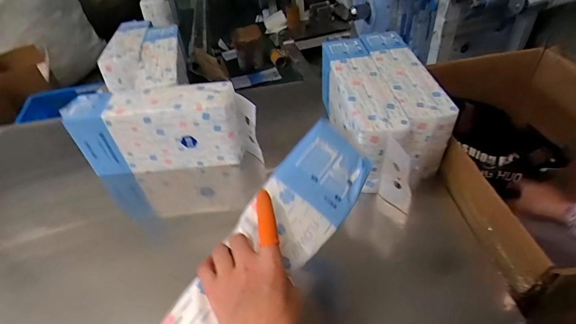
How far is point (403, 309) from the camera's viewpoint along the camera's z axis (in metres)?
0.777

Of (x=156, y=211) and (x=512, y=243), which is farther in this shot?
(x=156, y=211)

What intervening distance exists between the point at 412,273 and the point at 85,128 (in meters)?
0.730

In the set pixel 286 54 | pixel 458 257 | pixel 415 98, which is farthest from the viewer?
pixel 286 54

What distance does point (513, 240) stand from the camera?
54.4cm

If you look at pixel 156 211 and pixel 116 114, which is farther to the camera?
pixel 156 211

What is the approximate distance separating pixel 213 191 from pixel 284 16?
1.946 meters

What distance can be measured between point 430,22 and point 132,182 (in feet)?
4.357

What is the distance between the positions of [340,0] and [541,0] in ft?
4.722

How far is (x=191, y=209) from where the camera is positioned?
0.884m

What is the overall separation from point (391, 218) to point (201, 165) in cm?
41.4

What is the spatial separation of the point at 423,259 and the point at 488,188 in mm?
245

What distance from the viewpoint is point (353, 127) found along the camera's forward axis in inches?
25.33

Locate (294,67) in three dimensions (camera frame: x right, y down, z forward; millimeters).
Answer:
(45, -631, 2393)

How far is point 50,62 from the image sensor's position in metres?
2.201

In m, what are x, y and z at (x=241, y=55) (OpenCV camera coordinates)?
(-0.310, -0.716, 2.400)

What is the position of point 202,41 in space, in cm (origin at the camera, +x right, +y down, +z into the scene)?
(-31.1, -43.4, 129.3)

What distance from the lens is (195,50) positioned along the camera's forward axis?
111.4 cm

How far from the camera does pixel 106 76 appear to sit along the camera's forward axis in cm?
82.0

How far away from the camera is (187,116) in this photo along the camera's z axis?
2.225 ft

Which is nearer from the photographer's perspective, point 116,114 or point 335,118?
point 116,114

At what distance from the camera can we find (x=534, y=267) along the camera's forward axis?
512 millimetres

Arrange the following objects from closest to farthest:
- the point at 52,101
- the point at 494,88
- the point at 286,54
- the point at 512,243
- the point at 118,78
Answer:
the point at 512,243, the point at 118,78, the point at 494,88, the point at 52,101, the point at 286,54
